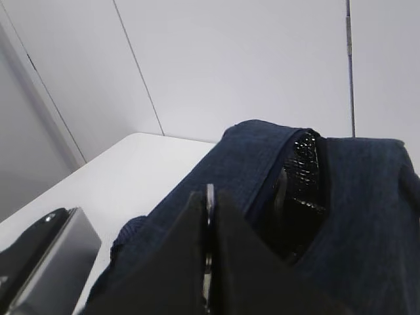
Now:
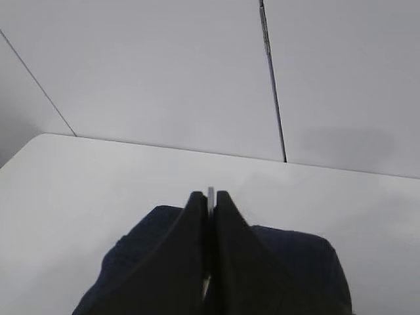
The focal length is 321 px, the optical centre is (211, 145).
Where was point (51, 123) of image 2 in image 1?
[145, 123]
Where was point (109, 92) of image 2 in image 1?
[202, 93]
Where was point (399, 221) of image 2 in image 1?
out of view
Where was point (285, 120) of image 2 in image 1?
[357, 119]
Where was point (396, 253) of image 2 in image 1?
out of view
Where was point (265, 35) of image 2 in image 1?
[348, 39]
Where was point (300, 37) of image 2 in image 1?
[379, 39]
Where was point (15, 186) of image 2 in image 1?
[110, 166]
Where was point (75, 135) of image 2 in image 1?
[163, 134]
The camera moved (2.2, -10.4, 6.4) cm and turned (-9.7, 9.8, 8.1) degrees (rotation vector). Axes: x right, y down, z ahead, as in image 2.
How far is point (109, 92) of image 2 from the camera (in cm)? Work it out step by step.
Match in image 1: (202, 93)
Lens distortion: small
Corrected for the turn = (202, 93) rotated by (9.7, -9.8, -8.1) degrees = (133, 39)
Disparity in y = 39 - 92 = -53 px
Pixels from centre = 39 - 145 = -106 px
Depth = (focal length * move down - pixels from centre * move ahead) / disparity = (321 * (-10.4) - (-106) * 6.4) / (-53) = (-3338.4 - (-678.4)) / (-53) = -2660 / (-53) = 50.2 cm
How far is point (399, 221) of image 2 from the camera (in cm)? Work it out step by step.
Match in image 1: out of view, so can't triangulate
Estimated depth ≈ 34.4 cm
